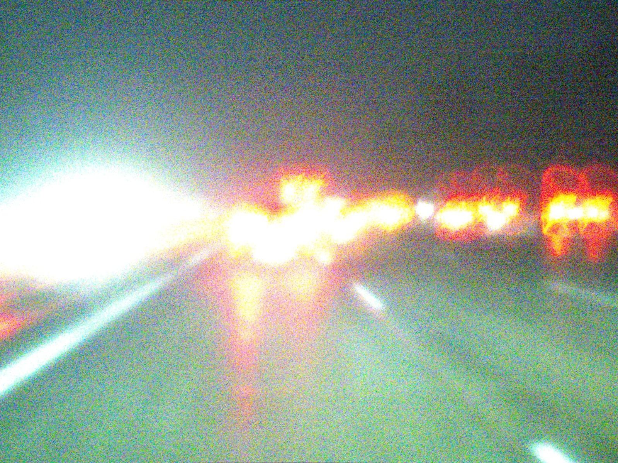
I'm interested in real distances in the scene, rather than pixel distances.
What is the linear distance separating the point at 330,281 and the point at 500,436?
2020 centimetres

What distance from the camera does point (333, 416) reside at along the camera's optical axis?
9582 millimetres

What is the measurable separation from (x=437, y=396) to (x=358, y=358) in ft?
9.44

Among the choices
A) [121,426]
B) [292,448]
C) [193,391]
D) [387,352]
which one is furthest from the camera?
[387,352]

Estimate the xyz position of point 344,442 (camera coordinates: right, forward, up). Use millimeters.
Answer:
(230, 8550, -1352)

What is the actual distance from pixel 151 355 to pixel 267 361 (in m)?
1.24

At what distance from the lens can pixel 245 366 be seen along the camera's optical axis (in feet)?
40.0

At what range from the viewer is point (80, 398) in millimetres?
10645

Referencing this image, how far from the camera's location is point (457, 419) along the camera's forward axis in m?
9.48

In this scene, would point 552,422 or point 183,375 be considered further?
point 183,375

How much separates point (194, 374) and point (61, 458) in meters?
4.00

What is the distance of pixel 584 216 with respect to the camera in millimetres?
56451

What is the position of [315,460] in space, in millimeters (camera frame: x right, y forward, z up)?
(38, 7883, -1355)

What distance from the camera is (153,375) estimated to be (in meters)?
11.8

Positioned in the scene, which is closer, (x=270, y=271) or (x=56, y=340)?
(x=56, y=340)

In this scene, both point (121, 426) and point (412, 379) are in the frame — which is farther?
point (412, 379)

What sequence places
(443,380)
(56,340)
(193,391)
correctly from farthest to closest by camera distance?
(56,340) > (443,380) > (193,391)

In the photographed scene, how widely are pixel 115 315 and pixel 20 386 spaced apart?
724 cm

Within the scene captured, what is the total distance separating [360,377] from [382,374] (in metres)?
0.38

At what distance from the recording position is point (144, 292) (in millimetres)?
23283

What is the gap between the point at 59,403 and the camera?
10.2 metres

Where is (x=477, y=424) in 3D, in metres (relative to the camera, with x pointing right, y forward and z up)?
(1.16, 9.13, -1.32)

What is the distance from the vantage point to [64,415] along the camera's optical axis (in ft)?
31.4
